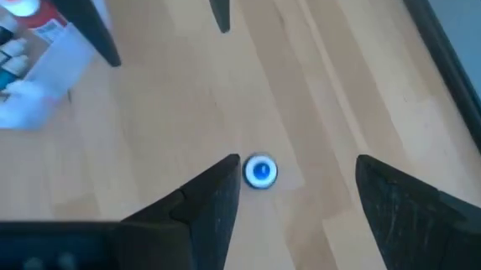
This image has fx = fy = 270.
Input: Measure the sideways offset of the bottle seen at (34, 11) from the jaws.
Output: Best guess: 23.5 centimetres to the left.
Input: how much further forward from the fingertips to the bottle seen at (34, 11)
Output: 18.5 centimetres more.
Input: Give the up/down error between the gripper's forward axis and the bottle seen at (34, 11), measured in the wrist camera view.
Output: Should be 6.8 centimetres up.
